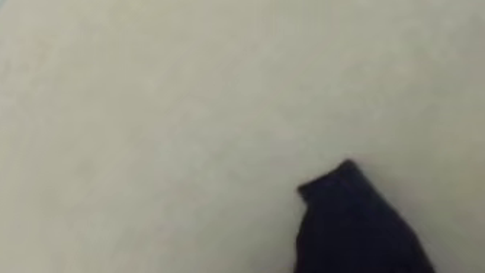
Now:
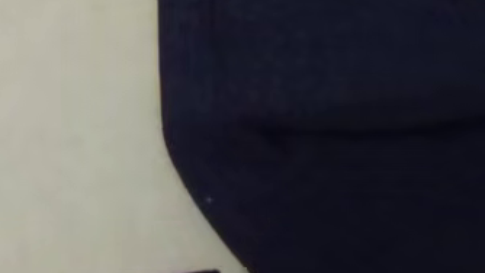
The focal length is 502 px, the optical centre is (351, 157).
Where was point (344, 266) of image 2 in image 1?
out of view
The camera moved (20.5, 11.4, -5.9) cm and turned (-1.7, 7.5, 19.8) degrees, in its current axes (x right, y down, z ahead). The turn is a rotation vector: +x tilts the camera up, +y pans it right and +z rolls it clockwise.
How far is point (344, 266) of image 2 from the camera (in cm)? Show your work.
Match in image 1: out of view, so can't triangulate
Estimated depth ≈ 19.8 cm
